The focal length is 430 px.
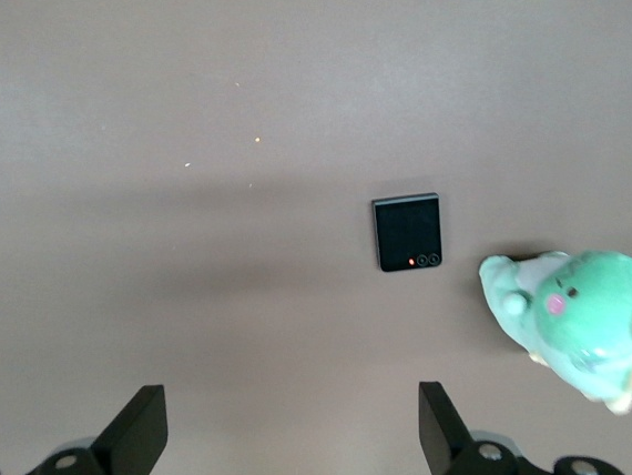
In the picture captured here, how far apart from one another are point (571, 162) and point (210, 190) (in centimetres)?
39.7

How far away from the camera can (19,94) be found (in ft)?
1.495

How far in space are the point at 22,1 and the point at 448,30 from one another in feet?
1.421

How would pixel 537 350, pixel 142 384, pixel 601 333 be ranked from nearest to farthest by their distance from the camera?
pixel 601 333 < pixel 537 350 < pixel 142 384

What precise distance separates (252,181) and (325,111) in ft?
0.358

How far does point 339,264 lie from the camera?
49.4 cm

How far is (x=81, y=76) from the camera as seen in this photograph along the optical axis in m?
0.450

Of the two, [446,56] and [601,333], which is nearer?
[601,333]

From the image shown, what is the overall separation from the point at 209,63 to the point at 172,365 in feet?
1.164

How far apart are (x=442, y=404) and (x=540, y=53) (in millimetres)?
434

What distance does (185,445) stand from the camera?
55.6cm

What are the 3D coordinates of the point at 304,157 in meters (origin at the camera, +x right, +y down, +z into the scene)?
(-0.013, -0.087, 0.466)

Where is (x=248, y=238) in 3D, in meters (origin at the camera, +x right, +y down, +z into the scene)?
(-0.076, 0.001, 0.489)

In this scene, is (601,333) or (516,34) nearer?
(601,333)

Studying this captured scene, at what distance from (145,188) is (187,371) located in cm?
22.8

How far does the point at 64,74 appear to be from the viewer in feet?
1.476

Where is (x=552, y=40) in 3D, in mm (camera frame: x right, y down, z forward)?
(242, -202, 431)

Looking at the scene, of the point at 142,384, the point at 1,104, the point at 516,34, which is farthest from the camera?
the point at 142,384

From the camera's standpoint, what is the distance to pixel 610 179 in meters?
0.463

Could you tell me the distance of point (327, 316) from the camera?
510 millimetres

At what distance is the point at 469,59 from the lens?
17.21 inches

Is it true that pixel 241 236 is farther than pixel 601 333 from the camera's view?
Yes

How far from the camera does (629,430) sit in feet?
1.769
